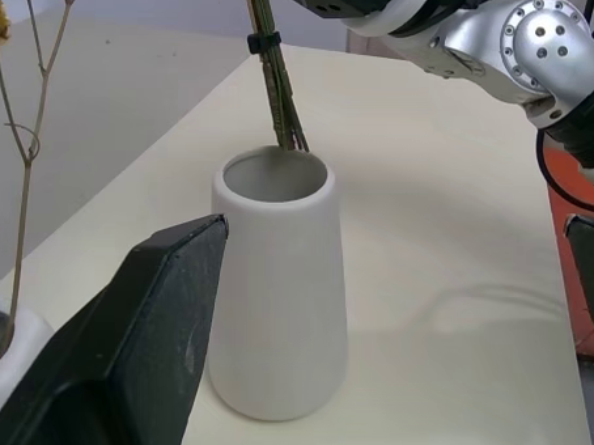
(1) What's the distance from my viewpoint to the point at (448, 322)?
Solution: about 346 millimetres
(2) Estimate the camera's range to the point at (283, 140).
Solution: about 243 millimetres
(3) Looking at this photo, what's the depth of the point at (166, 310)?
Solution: about 74 millimetres
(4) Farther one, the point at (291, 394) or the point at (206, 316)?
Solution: the point at (291, 394)
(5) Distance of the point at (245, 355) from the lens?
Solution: about 262 millimetres
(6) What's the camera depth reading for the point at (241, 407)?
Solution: about 285 millimetres
